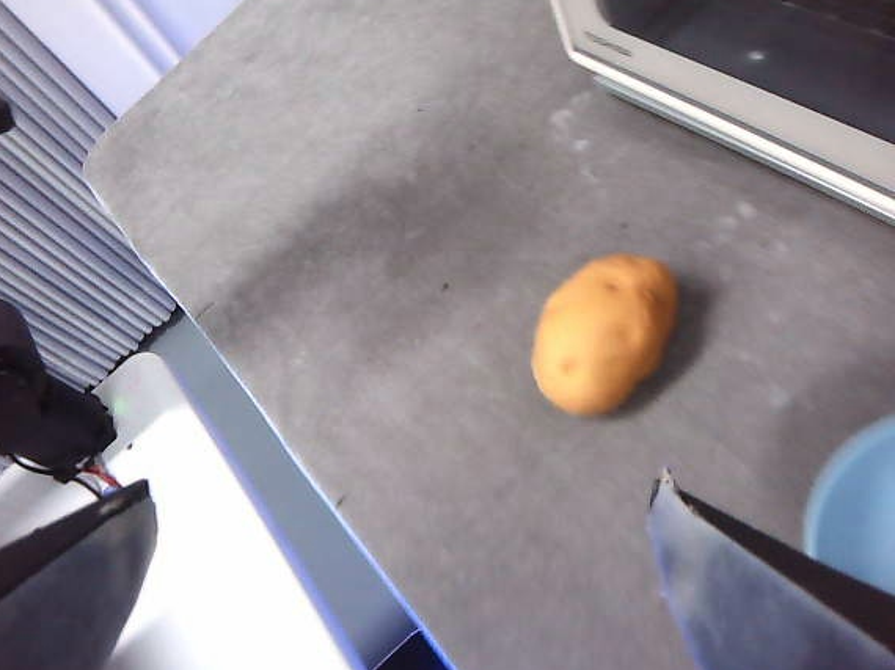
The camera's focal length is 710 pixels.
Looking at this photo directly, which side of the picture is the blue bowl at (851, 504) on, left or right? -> right
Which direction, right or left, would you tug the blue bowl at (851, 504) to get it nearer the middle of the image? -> left
